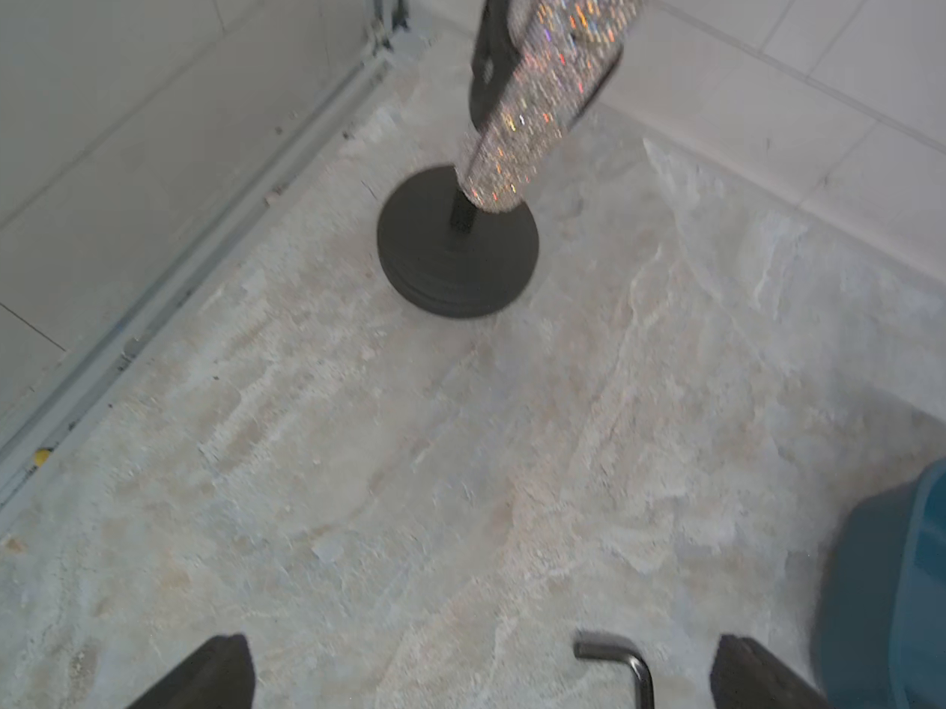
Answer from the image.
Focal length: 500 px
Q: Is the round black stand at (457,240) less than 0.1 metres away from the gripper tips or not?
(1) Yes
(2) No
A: (2)
